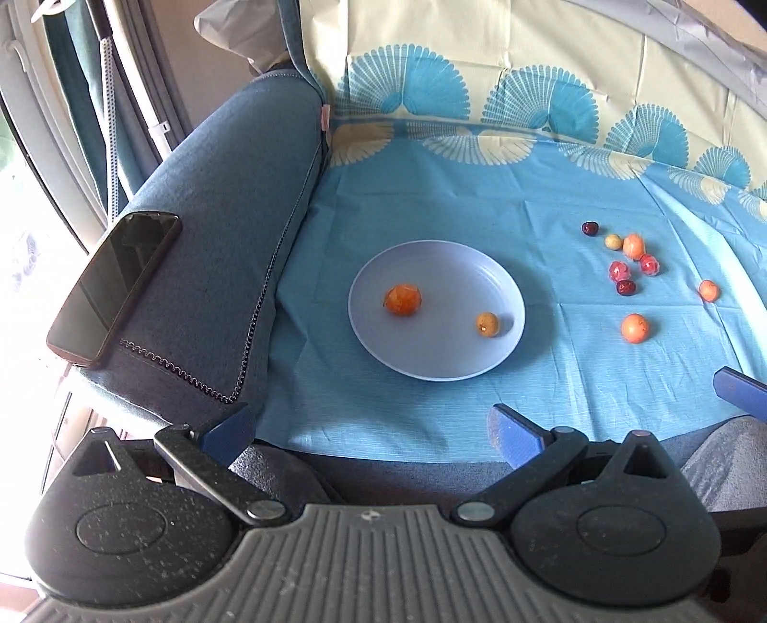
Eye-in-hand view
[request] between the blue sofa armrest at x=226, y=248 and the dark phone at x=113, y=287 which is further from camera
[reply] I think the blue sofa armrest.
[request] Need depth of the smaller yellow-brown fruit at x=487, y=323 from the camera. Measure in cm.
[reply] It's 37.0 cm away.
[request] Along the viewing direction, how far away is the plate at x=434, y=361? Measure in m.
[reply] Maybe 0.363 m.
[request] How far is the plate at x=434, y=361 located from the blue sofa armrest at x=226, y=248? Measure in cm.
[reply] Around 24.0 cm.
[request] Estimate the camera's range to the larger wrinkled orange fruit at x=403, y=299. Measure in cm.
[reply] It's about 38.9 cm away.
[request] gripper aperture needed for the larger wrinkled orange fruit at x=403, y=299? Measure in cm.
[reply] I'd put it at 4.0 cm.
